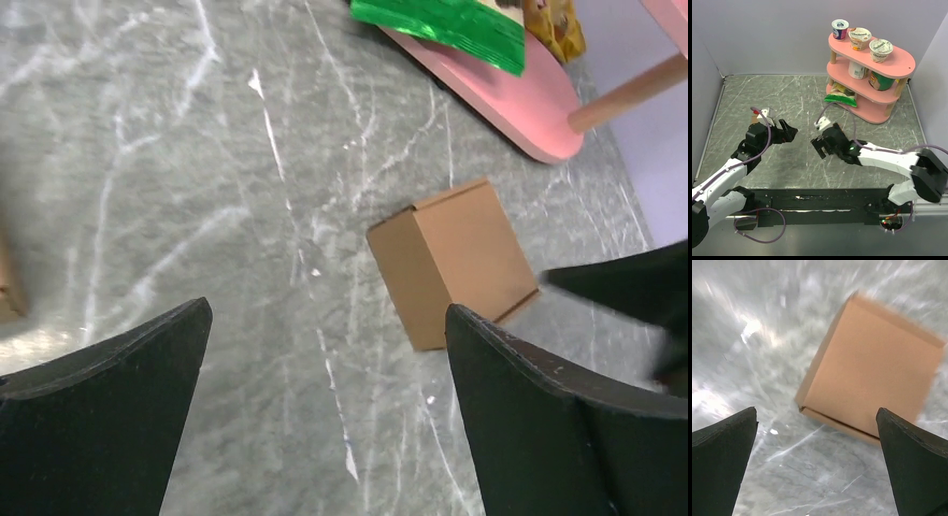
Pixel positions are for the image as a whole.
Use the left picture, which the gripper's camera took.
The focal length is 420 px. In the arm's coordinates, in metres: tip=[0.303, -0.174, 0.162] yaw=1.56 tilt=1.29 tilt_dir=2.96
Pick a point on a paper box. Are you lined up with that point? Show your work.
Paper box: pixel (451, 264)
Where the gripper would land, going straight down: (215, 357)
Gap right in the image ≈ 0.150 m
Gap up in the image ≈ 0.075 m
Image right, in the arm's axes = (cos(yaw), sin(yaw)) = (cos(1.56), sin(1.56)) = (0.011, 1.000)
Image up, in the arm's axes = (-sin(yaw), cos(yaw)) = (-1.000, 0.011)
Move = gap right · image right + gap up · image up = 0.150 · (0.011, 1.000) + 0.075 · (-1.000, 0.011) = (-0.073, 0.151) m
New position = tip + move = (0.303, -0.174) + (-0.073, 0.151) = (0.230, -0.023) m
Length of the move = √((-0.073)² + 0.151²) = 0.168 m
Lined up (within 0.02 m)? 0.168 ≥ 0.02, so no
